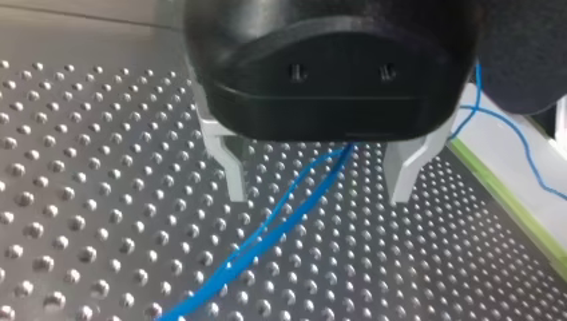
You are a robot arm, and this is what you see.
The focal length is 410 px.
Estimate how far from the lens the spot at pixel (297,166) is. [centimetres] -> The spot at pixel (297,166) sits about 34.7 centimetres away.
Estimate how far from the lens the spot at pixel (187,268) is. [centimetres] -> The spot at pixel (187,268) sits about 23.3 centimetres away.
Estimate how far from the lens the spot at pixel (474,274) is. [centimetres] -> The spot at pixel (474,274) sits about 36.5 centimetres away.
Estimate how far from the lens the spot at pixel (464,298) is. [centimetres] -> The spot at pixel (464,298) sits about 33.5 centimetres away.
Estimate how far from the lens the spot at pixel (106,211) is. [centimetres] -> The spot at pixel (106,211) sits about 23.2 centimetres away.
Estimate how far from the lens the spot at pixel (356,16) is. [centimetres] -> The spot at pixel (356,16) sits about 7.0 centimetres away.
